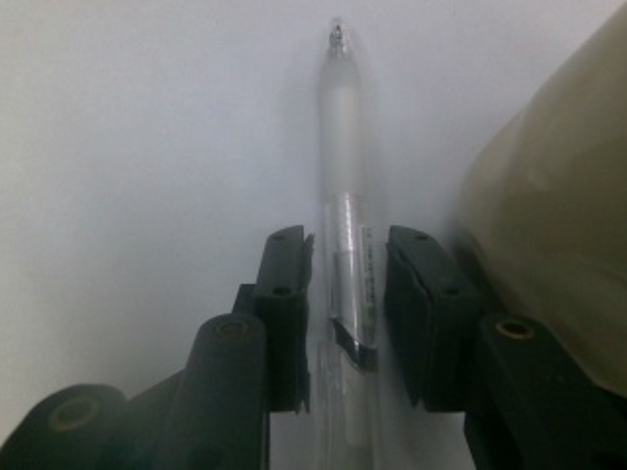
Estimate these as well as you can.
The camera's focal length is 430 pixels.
**What's the depth to pixel (580, 204)? Answer in a sentence.**
It's 6.4 centimeters away.

**From where this photo was taken, how far away is pixel (332, 188)? Tell me briefly.**
Maybe 11.5 centimeters.

**distance from camera to pixel (240, 79)? Tell me briefly.**
Roughly 12.3 centimeters from the viewpoint.

**Camera distance of pixel (110, 202)? Tell me briefly.**
11.5 centimeters from the camera.

**Measure the straight-line distance from pixel (110, 202) to pixel (240, 79). Tell me briefly.**
approx 5.0 centimeters

**Give the 3D distance separating pixel (580, 204) and pixel (332, 188). Tell me briefly.**
approx 6.3 centimeters

**Estimate the camera's range to pixel (559, 324). Answer in a sentence.**
The camera is 7.2 centimeters from pixel (559, 324).

